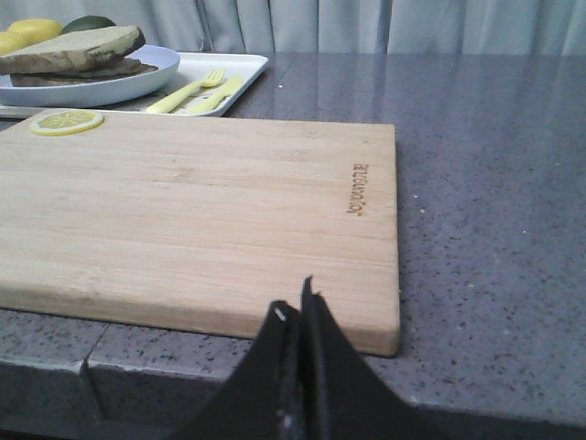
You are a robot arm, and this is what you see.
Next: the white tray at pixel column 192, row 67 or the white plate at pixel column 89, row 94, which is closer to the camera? white plate
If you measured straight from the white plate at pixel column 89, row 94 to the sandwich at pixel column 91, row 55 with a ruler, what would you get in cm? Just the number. 4
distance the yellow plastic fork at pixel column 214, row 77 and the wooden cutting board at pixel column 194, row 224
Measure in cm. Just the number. 36
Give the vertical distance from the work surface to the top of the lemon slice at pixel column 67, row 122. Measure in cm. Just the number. 2
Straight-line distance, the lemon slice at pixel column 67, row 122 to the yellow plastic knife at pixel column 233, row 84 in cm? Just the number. 21
